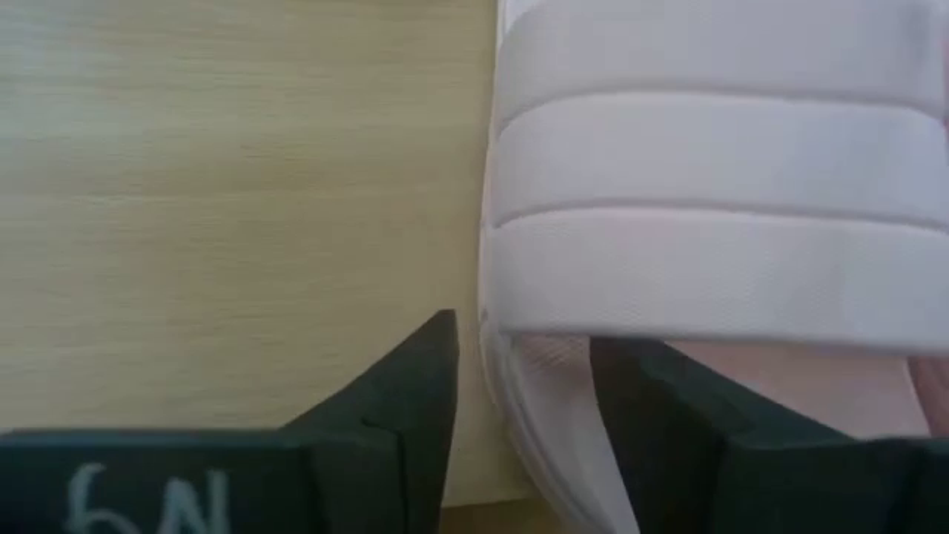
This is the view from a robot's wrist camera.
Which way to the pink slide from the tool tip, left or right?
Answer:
It's right for the pink slide.
